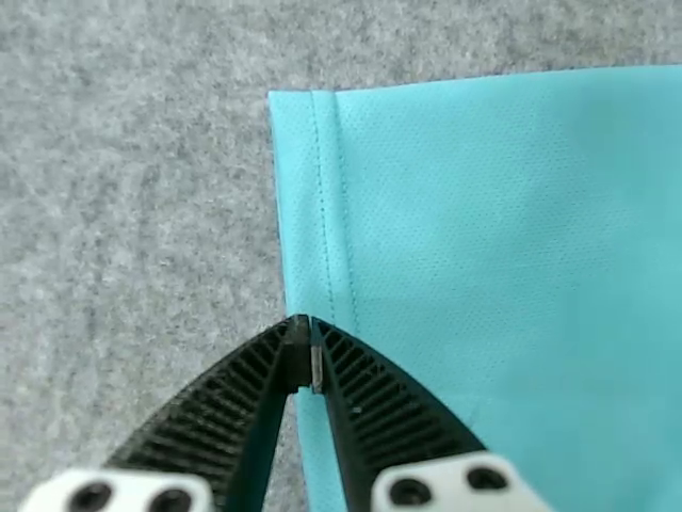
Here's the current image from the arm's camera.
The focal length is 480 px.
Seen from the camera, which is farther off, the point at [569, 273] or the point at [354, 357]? the point at [569, 273]
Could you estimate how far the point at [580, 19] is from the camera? around 0.153 meters
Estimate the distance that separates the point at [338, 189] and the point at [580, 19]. around 0.095 meters
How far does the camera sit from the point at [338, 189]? around 0.139 meters
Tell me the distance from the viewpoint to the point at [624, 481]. around 0.137 meters
